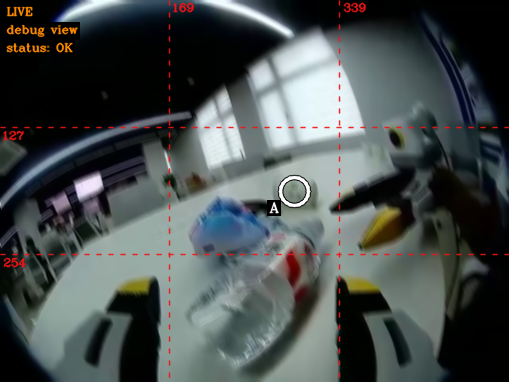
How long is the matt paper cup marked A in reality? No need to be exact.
About 4 inches
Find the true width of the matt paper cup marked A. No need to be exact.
About 2 inches
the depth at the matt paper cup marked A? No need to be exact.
About 14 inches
